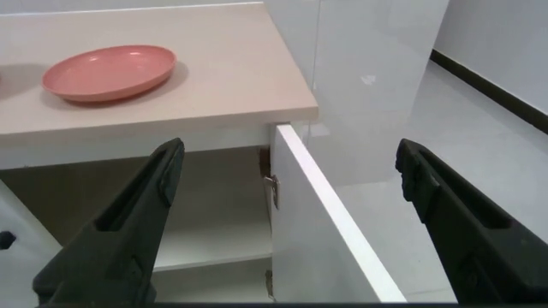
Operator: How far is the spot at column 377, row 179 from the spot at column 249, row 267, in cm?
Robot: 77.9 centimetres
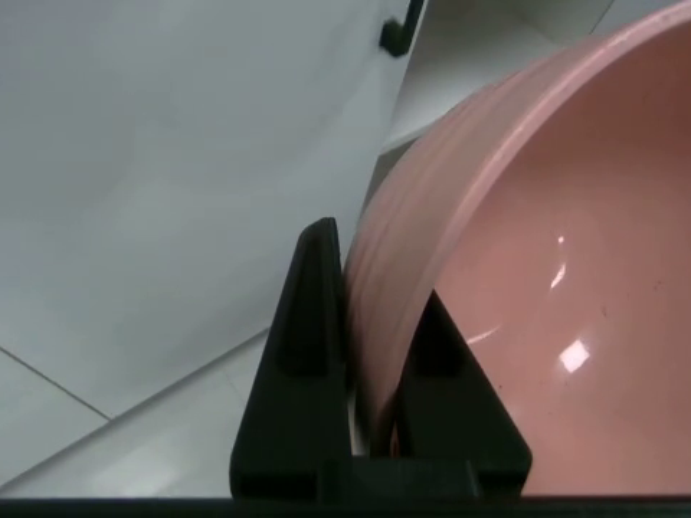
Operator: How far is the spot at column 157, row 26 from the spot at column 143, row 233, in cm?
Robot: 16.8 centimetres
